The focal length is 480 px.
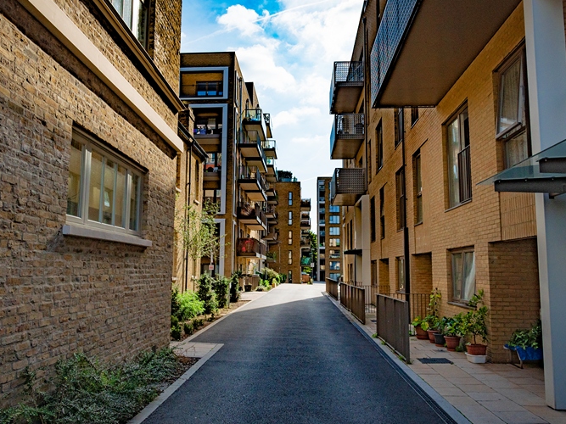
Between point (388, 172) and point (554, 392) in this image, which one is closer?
point (554, 392)

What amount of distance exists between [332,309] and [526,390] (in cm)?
1369

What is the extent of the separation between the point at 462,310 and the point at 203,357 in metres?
5.29

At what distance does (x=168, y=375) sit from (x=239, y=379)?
3.61 feet

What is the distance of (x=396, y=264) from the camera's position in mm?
16707

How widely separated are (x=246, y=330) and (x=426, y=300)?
5.01m

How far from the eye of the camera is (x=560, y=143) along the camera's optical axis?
4762mm

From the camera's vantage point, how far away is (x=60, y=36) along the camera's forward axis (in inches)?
203

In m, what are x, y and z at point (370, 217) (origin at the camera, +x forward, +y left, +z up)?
(22.28, -4.02, -0.25)

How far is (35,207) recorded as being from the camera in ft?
15.6

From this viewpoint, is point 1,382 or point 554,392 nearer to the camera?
point 1,382

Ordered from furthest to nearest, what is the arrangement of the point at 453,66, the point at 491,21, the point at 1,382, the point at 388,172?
the point at 388,172
the point at 453,66
the point at 491,21
the point at 1,382

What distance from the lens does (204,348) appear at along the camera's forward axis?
10.2 metres

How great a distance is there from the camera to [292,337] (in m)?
11.9

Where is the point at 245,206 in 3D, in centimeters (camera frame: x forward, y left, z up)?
(3610, 281, 41)

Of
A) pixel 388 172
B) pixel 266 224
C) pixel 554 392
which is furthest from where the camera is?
pixel 266 224

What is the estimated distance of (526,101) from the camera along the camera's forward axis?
7.76m

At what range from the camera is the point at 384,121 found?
18674mm

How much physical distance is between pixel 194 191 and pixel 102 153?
1623 centimetres

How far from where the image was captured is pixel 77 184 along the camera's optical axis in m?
5.91

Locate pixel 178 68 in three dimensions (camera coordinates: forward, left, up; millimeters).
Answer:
(10115, 2205, 3035)

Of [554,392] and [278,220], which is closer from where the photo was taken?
[554,392]

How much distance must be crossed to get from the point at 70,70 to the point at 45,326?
287cm
